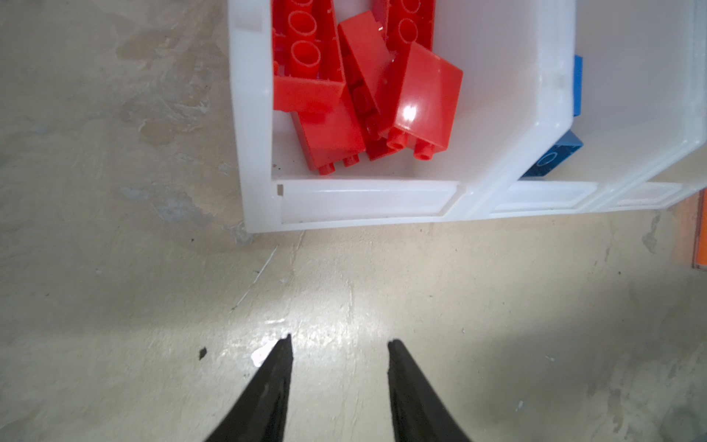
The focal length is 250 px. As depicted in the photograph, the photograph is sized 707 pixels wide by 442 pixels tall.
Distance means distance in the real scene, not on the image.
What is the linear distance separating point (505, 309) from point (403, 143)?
177 millimetres

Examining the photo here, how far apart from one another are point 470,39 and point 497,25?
0.050ft

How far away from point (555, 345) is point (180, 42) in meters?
0.358

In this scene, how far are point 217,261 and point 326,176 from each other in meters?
0.074

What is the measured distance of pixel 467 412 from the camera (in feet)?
0.644

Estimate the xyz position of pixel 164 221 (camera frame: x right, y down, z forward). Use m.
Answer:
(-0.090, 0.004, 0.126)

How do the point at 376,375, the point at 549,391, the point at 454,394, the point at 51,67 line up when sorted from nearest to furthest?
the point at 51,67
the point at 376,375
the point at 454,394
the point at 549,391

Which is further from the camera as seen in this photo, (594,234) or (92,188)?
(594,234)

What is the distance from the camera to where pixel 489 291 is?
20.1cm

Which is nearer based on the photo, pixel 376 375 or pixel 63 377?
pixel 63 377

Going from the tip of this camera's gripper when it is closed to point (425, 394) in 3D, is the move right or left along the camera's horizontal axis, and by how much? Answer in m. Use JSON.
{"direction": "right", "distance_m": 0.023}

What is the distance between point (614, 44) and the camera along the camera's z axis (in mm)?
164

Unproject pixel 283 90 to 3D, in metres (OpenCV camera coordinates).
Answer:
(-0.025, -0.049, 0.106)

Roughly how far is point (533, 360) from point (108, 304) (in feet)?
1.022

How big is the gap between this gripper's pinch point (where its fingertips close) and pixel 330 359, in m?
0.073

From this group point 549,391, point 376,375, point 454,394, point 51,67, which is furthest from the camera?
point 549,391

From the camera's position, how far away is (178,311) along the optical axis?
129 millimetres

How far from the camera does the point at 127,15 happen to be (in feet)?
0.390

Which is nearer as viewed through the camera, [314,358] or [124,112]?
[124,112]

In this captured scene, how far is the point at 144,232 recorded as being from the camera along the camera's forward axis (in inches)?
4.87

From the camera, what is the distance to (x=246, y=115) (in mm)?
70

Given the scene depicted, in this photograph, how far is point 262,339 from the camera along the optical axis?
0.471ft

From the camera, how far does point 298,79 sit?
0.103 meters

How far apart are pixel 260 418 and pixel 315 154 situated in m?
0.105

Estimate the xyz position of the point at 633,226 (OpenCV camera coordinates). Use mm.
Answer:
(317, 13, 268)

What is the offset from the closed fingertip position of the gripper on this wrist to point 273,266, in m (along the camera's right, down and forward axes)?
(-0.039, -0.022, 0.050)

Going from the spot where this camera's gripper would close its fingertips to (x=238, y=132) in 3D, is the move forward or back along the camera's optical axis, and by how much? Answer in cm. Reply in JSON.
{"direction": "back", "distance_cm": 2.1}
